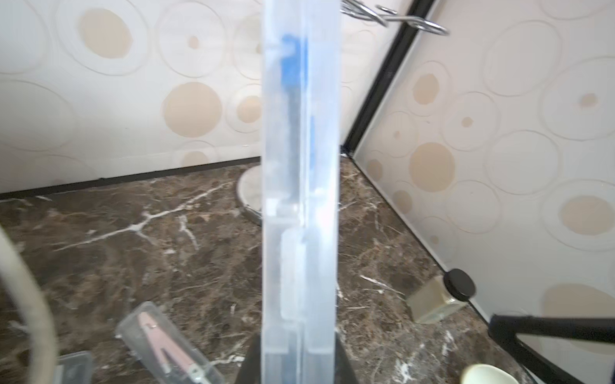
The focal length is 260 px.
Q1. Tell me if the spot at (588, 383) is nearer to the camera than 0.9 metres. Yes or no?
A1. Yes

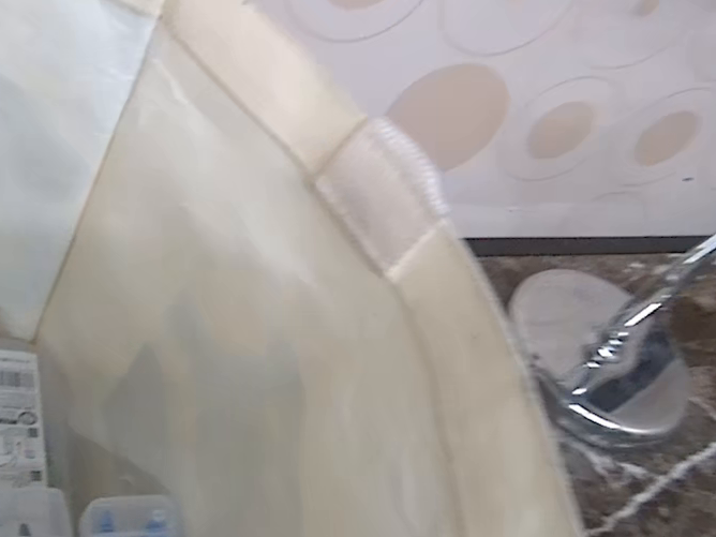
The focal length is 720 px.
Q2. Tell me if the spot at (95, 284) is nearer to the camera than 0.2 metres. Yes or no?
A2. No

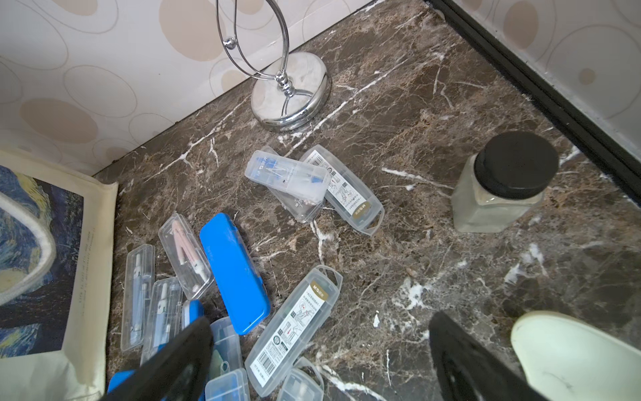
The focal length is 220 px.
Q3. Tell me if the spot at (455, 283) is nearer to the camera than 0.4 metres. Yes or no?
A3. Yes

